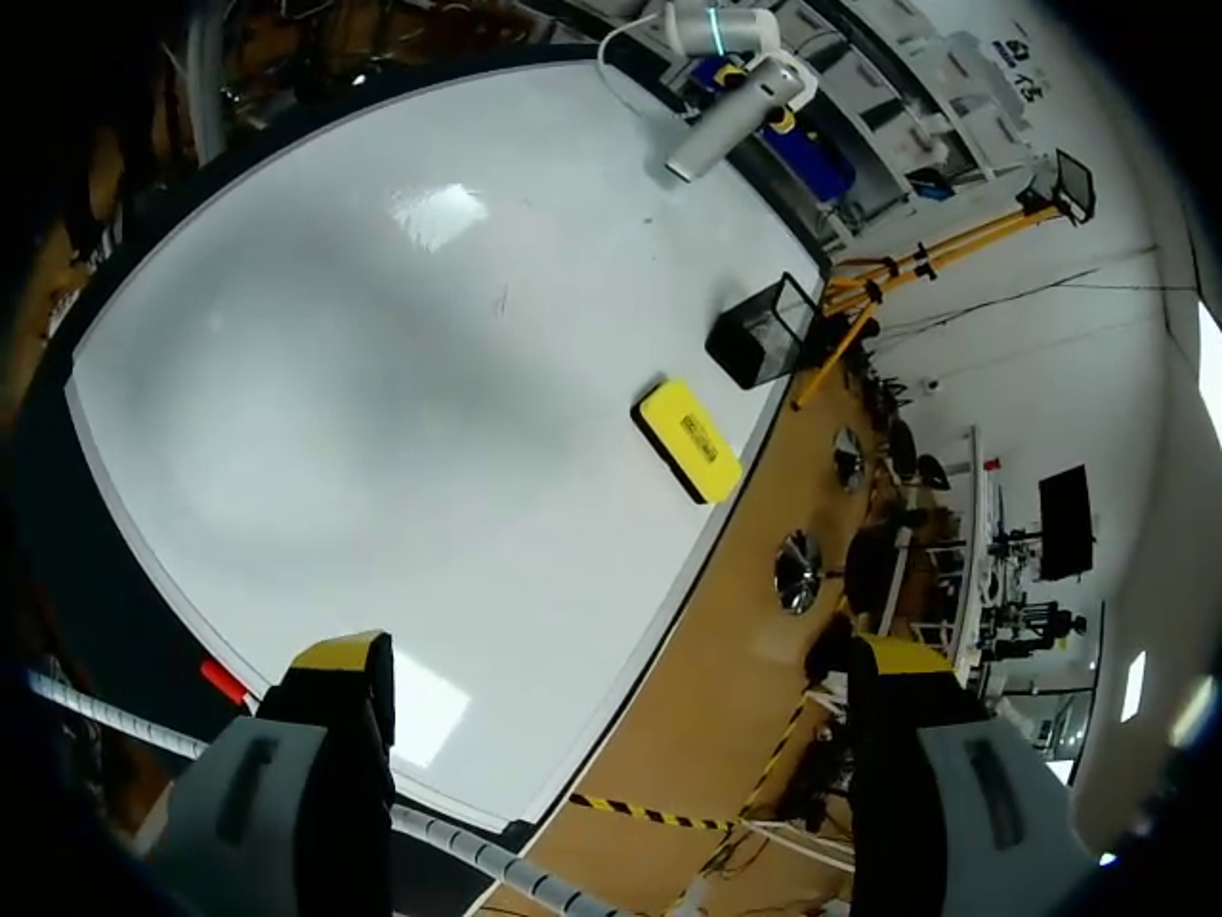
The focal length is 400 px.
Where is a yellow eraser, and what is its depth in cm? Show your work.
Position in the image: (676, 425)
Opposite edges: (653, 392), (729, 495)
Apparent size = sqrt((729 - 653)^2 + (495 - 392)^2) = 128 px
True size: about 11.1 cm
Depth = focal length * true size / apparent size = 400 * 11.1 / 128 = 34.7 cm
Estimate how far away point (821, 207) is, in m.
1.369
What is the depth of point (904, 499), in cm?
236.9
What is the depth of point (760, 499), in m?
1.572
